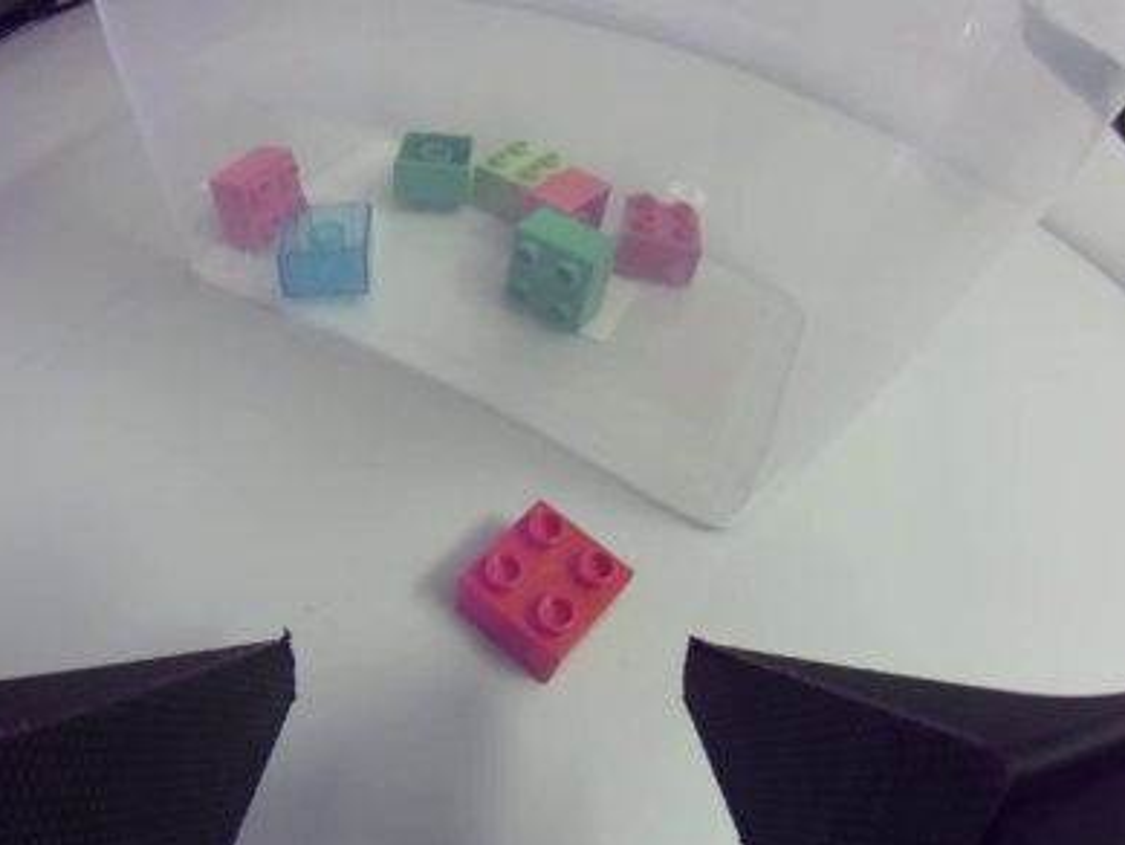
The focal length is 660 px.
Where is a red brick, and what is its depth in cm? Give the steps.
Location: (545, 588)
Endpoints: (489, 641), (584, 532)
Span in pixels = sqrt((584 - 489)**2 + (641 - 532)**2) = 145 px
Physical span ~ 3.6 cm
Distance = focal length * physical span / span in pixels = 660 * 3.6 / 145 = 16.4 cm
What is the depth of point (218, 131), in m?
0.159
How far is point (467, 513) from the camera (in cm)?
18.8
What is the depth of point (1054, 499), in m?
0.218
